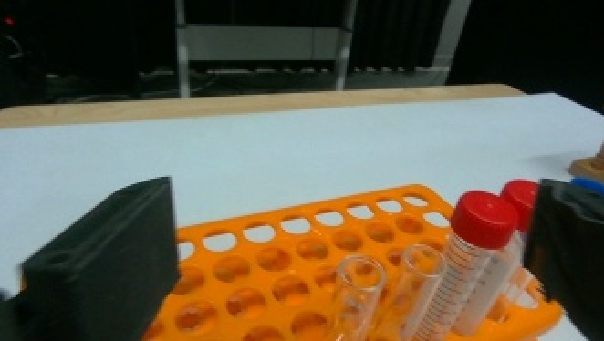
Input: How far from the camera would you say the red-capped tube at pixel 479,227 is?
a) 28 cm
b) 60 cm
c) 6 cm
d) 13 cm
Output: d)
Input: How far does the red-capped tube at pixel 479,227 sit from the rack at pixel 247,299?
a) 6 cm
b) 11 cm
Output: b)
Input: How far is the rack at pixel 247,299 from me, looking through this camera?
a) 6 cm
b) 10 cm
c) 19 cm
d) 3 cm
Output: c)
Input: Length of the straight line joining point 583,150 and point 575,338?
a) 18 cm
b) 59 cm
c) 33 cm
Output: c)
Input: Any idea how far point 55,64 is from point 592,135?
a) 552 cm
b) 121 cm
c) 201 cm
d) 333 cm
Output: c)
